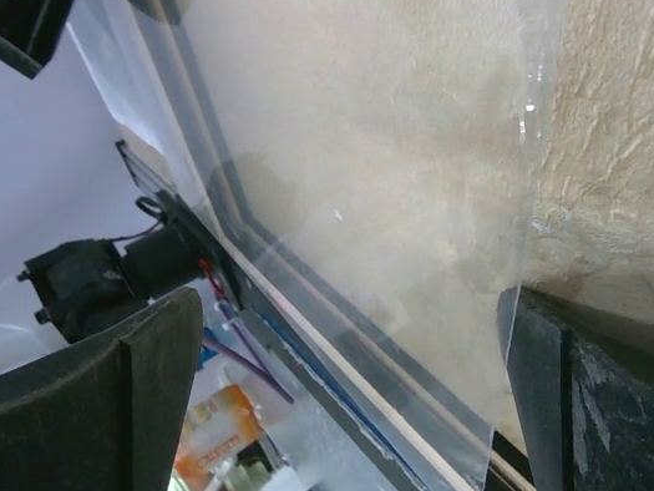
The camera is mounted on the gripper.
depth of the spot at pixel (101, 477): 3.6 in.
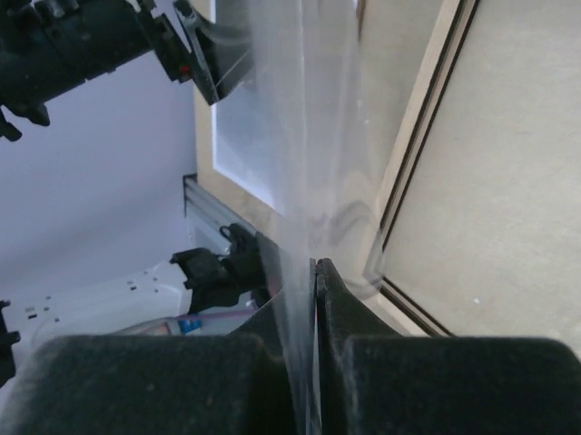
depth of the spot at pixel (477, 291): 14.0 in.
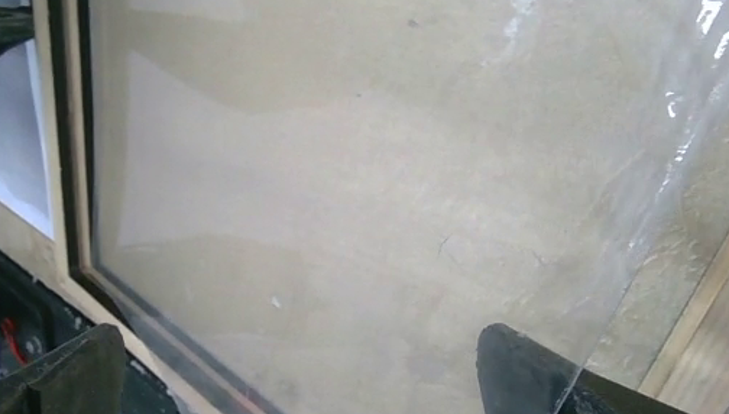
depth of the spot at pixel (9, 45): 13.0 in.
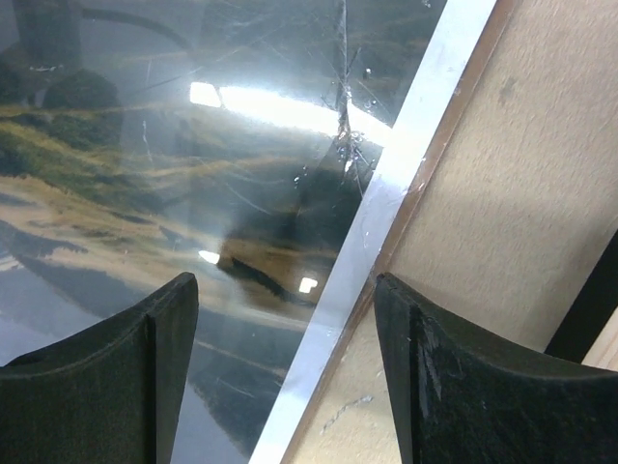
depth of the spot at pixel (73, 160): 6.4 in.
